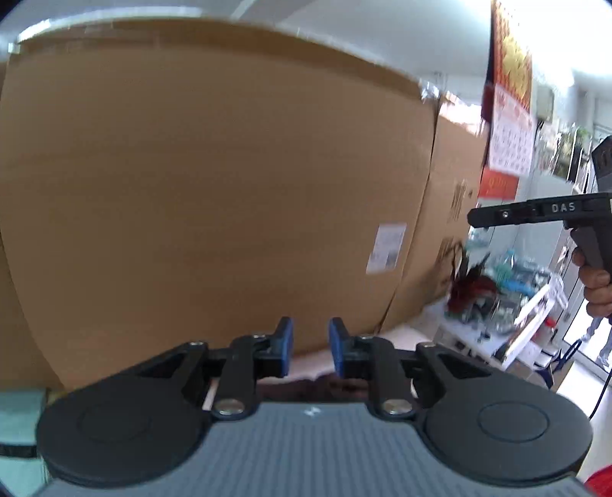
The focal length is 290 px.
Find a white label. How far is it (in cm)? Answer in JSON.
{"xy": [386, 249], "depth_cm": 51.1}
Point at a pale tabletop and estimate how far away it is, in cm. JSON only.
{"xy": [406, 331], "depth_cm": 62.9}
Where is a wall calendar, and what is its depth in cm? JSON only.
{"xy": [511, 142], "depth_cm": 70.7}
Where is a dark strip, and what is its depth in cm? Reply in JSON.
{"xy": [310, 386], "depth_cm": 40.8}
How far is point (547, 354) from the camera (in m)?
1.120
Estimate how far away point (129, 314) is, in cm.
32.6
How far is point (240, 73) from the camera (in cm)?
28.3
